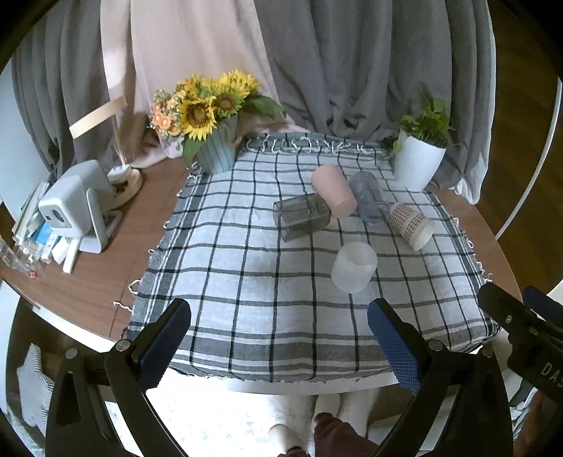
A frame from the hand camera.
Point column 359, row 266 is 0.060 meters above the table.
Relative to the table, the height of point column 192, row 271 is 0.000 meters.
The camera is 0.306 meters above the table.
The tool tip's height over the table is 0.184 meters.
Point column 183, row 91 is 0.248 meters above the table.
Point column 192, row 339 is 0.000 meters above the table.
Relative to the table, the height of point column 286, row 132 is 0.049 meters.
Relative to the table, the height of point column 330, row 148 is 0.017 meters.
